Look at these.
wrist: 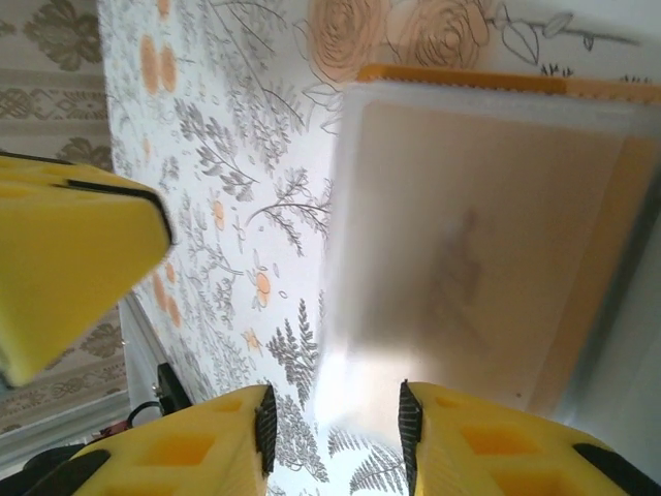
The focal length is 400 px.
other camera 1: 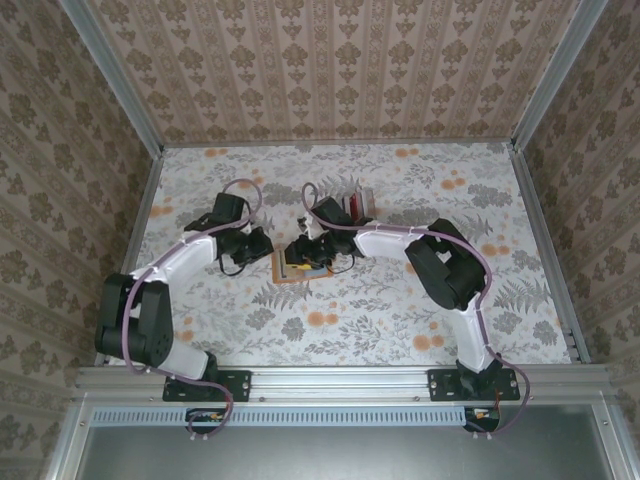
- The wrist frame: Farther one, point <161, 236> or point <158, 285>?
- In terms of distance to the camera, between point <161, 236> and point <158, 285> the larger belongs to point <158, 285>.
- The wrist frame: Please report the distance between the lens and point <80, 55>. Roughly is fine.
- The camera sees point <80, 55> at a depth of 43 centimeters.
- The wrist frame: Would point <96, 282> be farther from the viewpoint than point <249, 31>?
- no
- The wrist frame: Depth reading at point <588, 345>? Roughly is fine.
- The distance from the camera to point <588, 345> is 9 centimeters.
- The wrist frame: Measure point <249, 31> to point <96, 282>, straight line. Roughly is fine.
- A string stretched from point <249, 31> to point <96, 282> would measure 14 centimeters.
